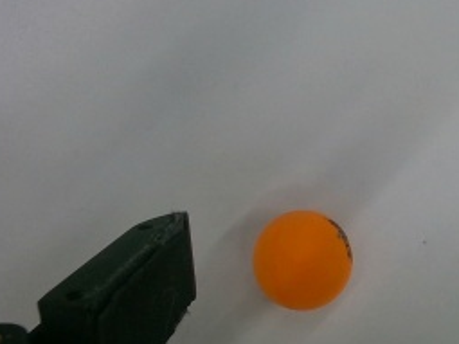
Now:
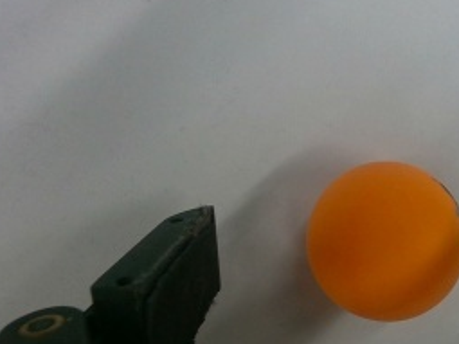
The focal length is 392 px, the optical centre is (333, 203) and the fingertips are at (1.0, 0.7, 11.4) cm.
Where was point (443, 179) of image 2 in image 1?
[335, 216]
